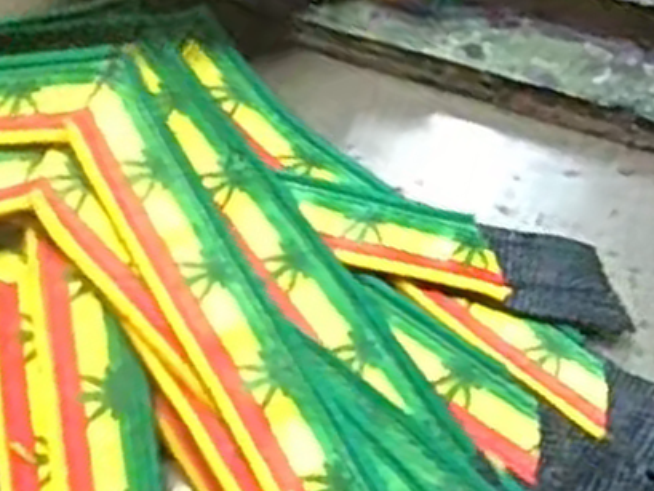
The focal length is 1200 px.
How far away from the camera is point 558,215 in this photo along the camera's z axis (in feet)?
1.243

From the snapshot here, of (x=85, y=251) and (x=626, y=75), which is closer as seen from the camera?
(x=85, y=251)

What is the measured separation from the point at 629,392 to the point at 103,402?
0.476ft

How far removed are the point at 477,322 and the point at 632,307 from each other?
0.176 feet

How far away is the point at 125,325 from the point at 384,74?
129 millimetres

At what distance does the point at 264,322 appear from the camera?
0.318 metres

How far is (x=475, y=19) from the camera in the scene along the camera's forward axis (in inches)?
15.46

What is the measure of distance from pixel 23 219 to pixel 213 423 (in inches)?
2.94

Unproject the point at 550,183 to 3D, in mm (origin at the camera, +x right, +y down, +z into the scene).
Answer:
(73, -20, 384)

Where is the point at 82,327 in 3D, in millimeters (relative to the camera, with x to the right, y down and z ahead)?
(-63, 21, 329)

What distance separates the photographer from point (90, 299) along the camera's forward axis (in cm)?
32.9

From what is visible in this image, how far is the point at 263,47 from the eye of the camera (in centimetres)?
39.6

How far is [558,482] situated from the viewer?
323 mm

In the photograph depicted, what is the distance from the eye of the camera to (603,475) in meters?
0.324

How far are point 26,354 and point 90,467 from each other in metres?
0.035

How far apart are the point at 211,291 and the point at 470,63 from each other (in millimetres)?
123

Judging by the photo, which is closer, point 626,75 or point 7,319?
point 7,319

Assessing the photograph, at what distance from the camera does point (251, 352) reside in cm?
31.4

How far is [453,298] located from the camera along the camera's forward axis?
1.143 ft

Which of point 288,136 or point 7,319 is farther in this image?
point 288,136

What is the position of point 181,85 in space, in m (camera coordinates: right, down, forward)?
(-0.043, -0.048, 0.365)
